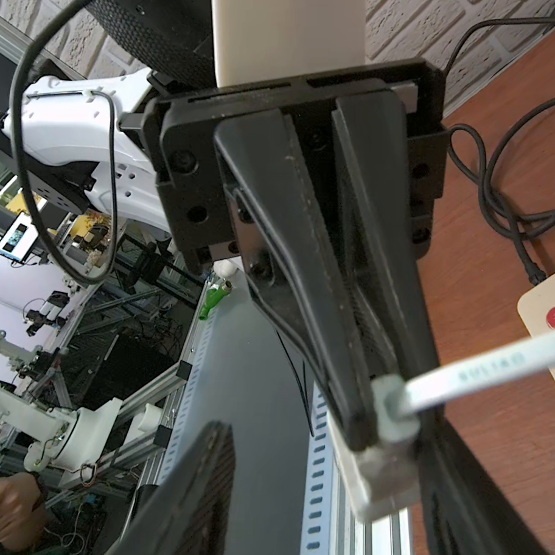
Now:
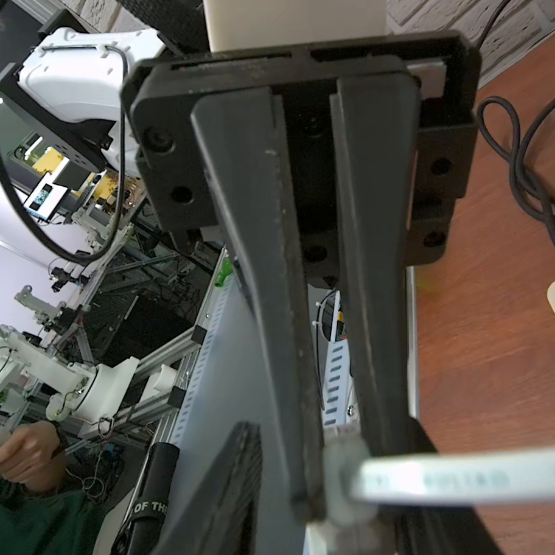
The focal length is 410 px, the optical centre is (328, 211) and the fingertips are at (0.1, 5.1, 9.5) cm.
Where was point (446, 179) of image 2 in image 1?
[426, 182]
